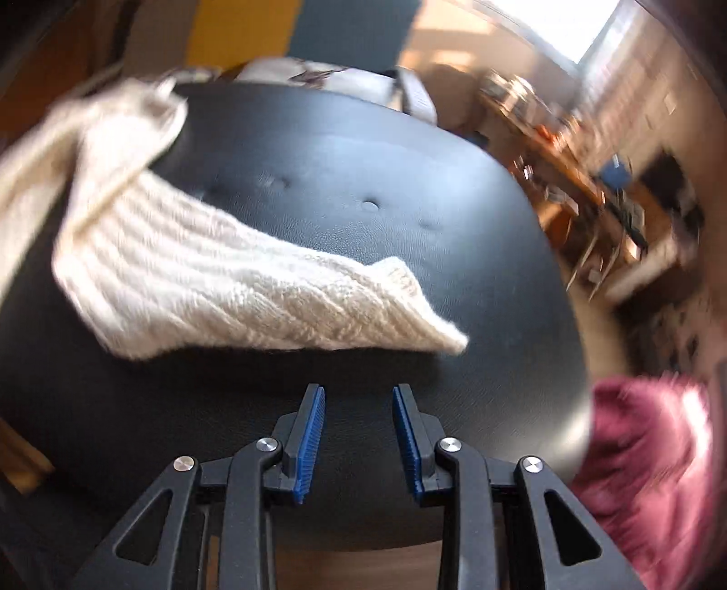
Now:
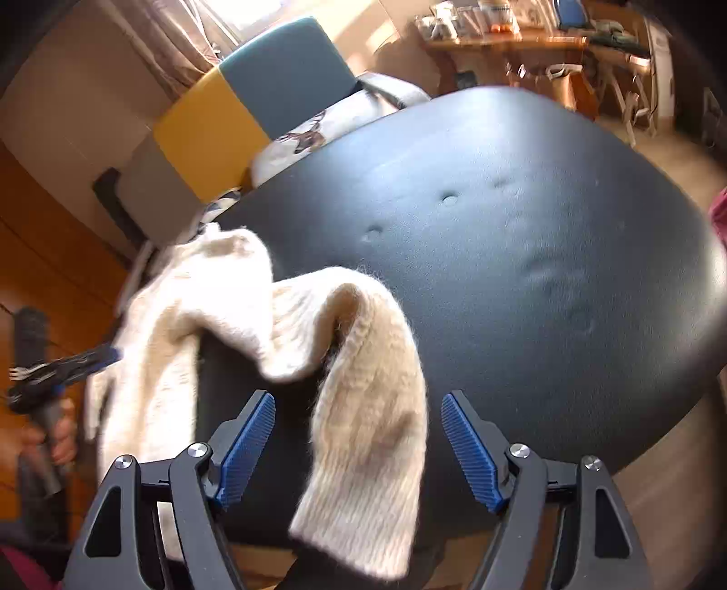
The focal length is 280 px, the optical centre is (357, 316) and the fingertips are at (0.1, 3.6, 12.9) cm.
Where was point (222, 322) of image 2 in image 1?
[84, 176]
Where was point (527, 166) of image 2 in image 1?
[463, 231]
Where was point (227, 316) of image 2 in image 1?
[90, 174]
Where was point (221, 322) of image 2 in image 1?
[83, 176]
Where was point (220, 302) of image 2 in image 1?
[100, 155]
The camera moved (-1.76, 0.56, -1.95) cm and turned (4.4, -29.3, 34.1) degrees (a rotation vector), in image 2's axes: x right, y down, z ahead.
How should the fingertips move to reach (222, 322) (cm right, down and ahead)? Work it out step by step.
In image 1: (84, 176)
Lens distortion: too large to triangulate
Estimated depth ≈ 24.7 cm
Right of the camera ≈ -13.0 cm
Down from the camera ≈ 0.6 cm
From the fingertips = (right, down, depth) - fingertips = (-13.0, 0.6, 24.7) - (0.1, 3.6, 12.9) = (-13.1, -3.0, 11.8) cm
Between the fingers? no
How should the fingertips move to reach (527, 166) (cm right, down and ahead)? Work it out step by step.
In image 1: (463, 231)
Lens distortion: too large to triangulate
Estimated depth ≈ 21.0 cm
Right of the camera ≈ 16.8 cm
Down from the camera ≈ -14.9 cm
From the fingertips = (right, down, depth) - fingertips = (16.8, -14.9, 21.0) - (0.1, 3.6, 12.9) = (16.7, -18.5, 8.1) cm
Between the fingers? no
